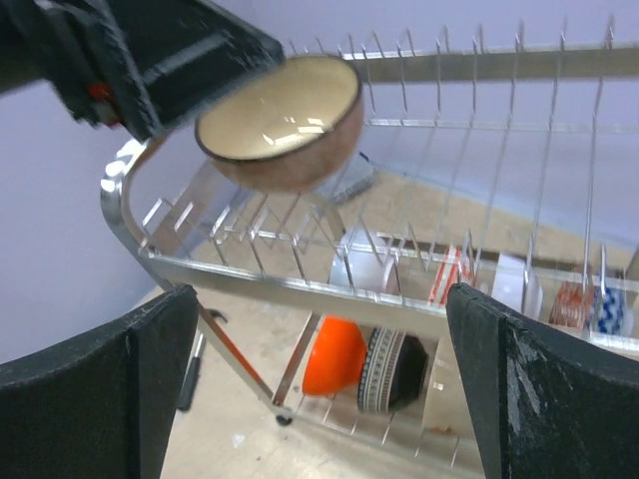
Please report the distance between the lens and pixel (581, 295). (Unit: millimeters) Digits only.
512

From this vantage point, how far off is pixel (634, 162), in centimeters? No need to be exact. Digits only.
54

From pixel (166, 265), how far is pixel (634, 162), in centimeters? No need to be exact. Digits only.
57

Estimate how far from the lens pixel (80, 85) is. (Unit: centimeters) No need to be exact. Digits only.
18

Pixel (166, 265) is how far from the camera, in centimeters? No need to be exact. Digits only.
30

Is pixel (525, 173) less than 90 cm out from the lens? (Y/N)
Y

